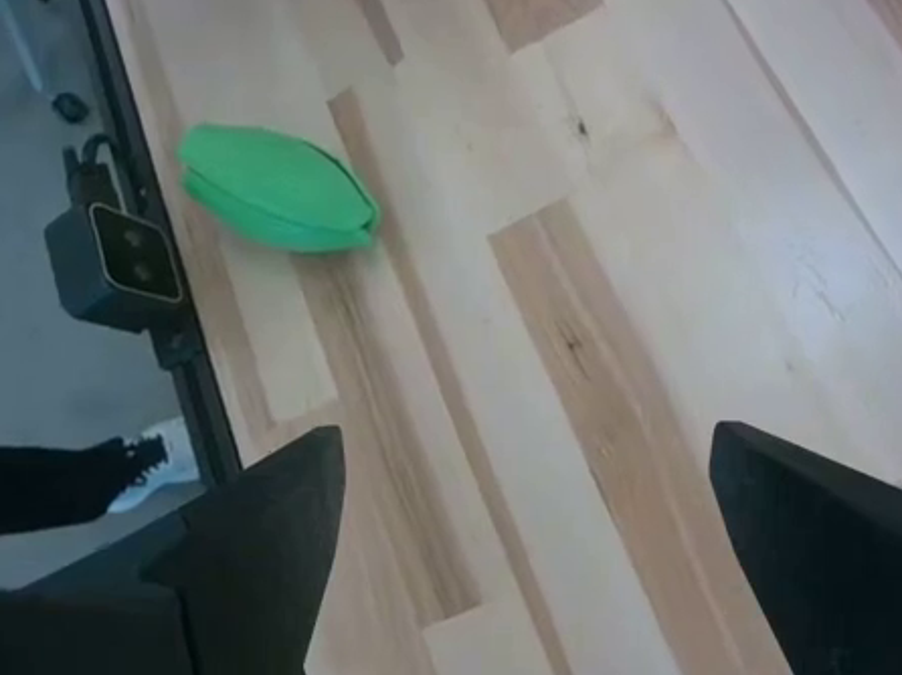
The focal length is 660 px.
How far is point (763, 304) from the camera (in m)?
0.249
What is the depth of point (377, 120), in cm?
30.7
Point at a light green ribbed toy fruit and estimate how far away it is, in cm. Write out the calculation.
Pixel: (265, 178)
Opposite edges: (184, 162), (378, 220)
Apparent size = √((378 − 184)² + (220 − 162)²) = 202 px
Real size ≈ 8.6 cm
Distance = focal length × real size / apparent size = 660 × 8.6 / 202 = 28.1 cm
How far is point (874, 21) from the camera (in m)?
0.257
